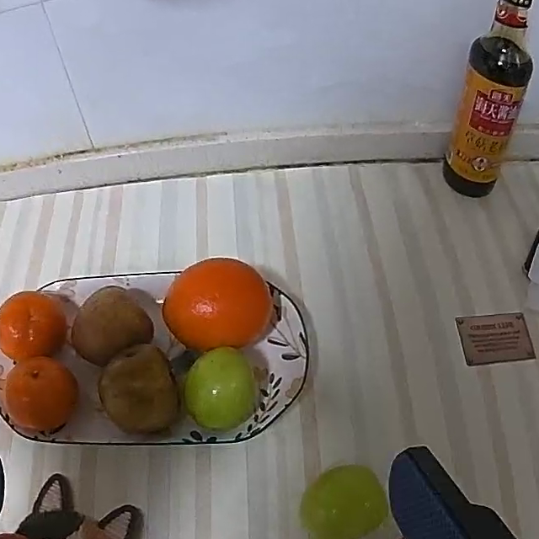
**Before the grasp: does the green apple at (219, 387) fit within a 3 cm grip aperture? (yes/no)**
no

**Give me the range from the camera to the brown plaque. Tell me briefly.**
41.3 cm, roughly.

**For a 3.9 cm opening, is the largest orange at (219, 303) narrow enough? (yes/no)**
no

**Could you estimate how far the largest orange at (219, 303) is from the camera? Tell me briefly.**
It's 38.3 cm away.

**Let me know the depth of the green apple at (219, 387). Tell me briefly.**
It's 36.6 cm away.

